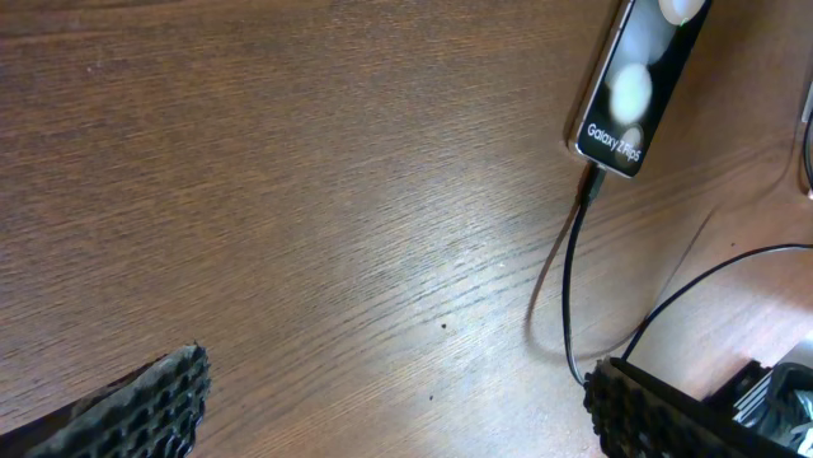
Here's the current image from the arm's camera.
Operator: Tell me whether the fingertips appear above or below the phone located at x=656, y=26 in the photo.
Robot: below
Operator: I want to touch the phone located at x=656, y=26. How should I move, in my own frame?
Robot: 14.4 centimeters right, then 7.4 centimeters up, then 19.3 centimeters forward
